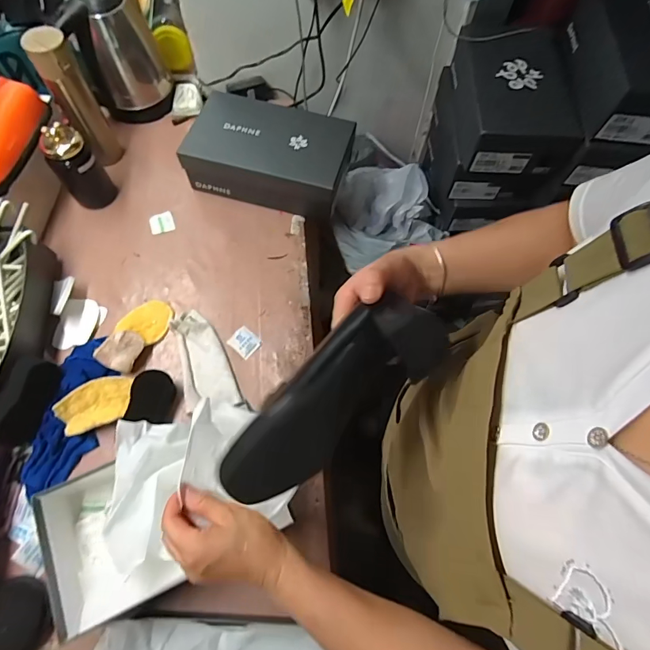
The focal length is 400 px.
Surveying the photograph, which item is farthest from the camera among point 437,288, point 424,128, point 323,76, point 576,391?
point 424,128

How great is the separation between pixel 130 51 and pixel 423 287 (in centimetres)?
79.9

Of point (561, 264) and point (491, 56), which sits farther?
point (491, 56)

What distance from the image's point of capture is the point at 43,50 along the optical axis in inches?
24.87

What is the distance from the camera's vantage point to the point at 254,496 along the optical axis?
1.126ft

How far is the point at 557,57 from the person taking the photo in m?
0.769

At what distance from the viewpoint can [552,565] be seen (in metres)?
0.225

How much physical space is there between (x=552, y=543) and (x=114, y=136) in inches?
39.22

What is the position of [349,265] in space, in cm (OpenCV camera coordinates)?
(6.0, -14.4, 98.1)

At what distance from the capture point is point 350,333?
34.5cm

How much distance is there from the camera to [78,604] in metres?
0.507

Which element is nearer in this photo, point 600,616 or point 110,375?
point 600,616

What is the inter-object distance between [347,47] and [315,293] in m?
0.542

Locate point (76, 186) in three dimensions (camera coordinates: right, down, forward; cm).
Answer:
(-46.0, -25.7, 75.1)

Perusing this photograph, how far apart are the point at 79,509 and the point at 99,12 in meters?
0.835

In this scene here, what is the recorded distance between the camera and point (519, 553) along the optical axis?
24.7 centimetres

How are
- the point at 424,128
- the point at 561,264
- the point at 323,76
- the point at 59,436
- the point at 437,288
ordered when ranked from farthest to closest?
the point at 424,128, the point at 323,76, the point at 59,436, the point at 437,288, the point at 561,264

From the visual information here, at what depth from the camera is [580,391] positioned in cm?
24.2

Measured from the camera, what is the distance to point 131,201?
2.648 feet

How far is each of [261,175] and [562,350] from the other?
2.051 ft

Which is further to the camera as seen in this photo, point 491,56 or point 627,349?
point 491,56

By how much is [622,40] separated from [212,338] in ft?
2.861

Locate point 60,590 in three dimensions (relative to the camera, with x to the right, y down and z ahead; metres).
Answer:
(-0.334, 0.335, 0.512)
